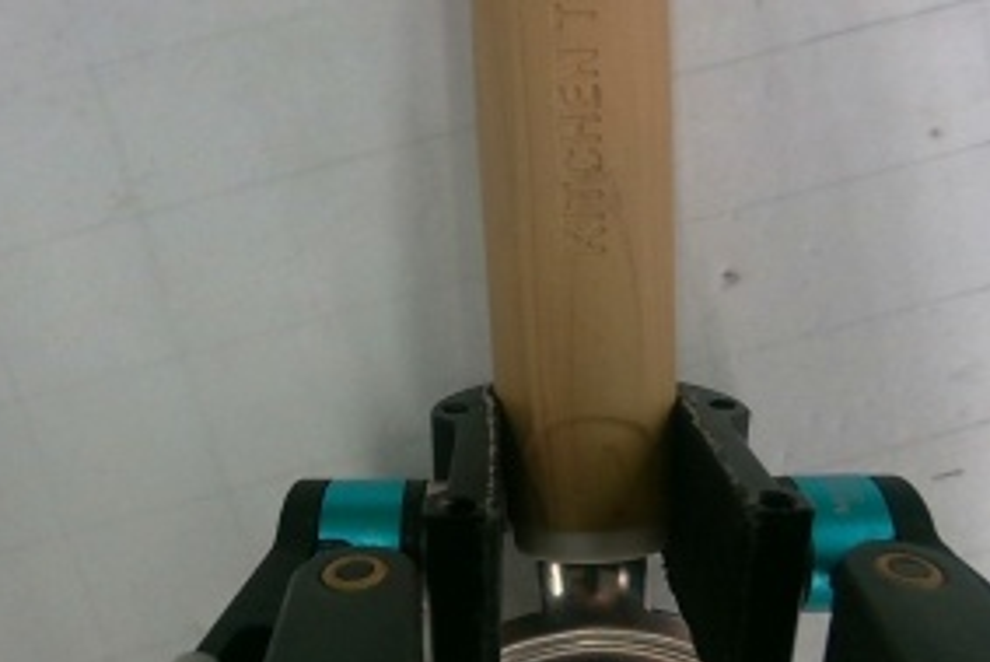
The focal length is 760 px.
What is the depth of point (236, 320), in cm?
10.4
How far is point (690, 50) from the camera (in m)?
0.10
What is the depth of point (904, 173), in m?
0.11
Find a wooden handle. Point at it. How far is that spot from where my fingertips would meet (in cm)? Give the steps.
Where the fingertips would meet: pixel (563, 464), depth ≈ 11.2 cm
Wooden handle: pixel (568, 54), depth ≈ 7.6 cm
Ahead = object depth − fingertip depth = 7.6 − 11.2 = -3.6 cm
Right of the fingertips ≈ -0.2 cm
Down from the fingertips ≈ -4.3 cm
Straight-line distance = √(ahead² + right² + down²) = √((-3.6)² + (-0.2)² + (-4.3)²) = 5.6 cm
